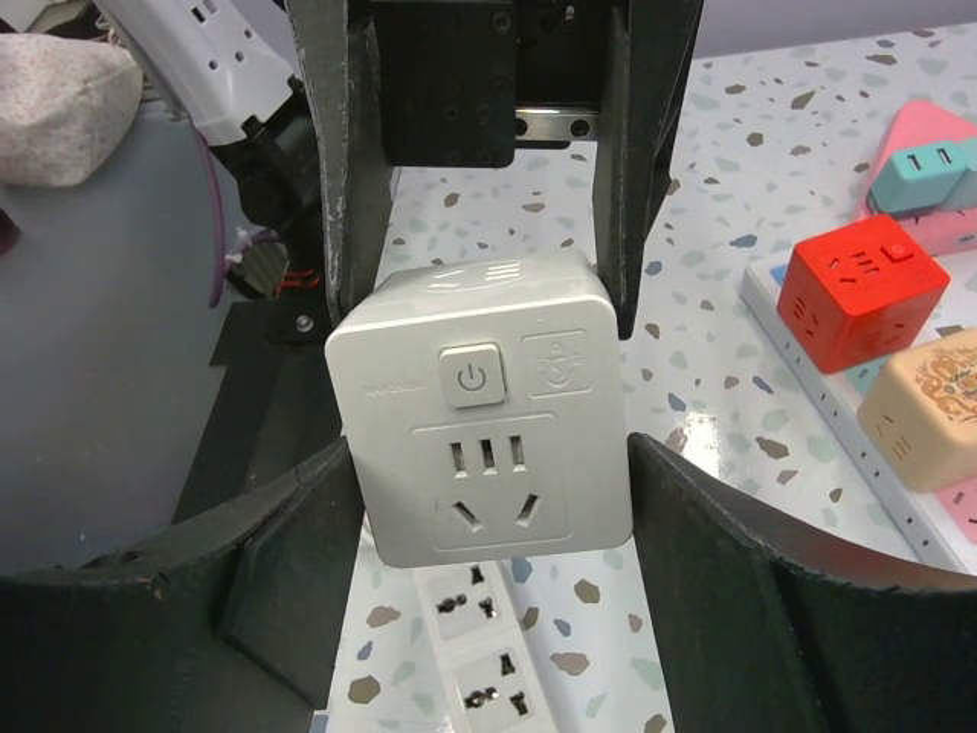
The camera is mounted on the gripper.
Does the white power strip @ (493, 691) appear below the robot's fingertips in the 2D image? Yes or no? Yes.
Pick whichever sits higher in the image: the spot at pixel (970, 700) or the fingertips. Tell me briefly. In the image, the fingertips appear higher than the spot at pixel (970, 700).
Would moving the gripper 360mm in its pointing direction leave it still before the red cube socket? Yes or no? no
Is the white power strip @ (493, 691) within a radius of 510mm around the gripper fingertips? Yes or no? yes
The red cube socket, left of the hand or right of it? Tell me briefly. From what I can see, right.
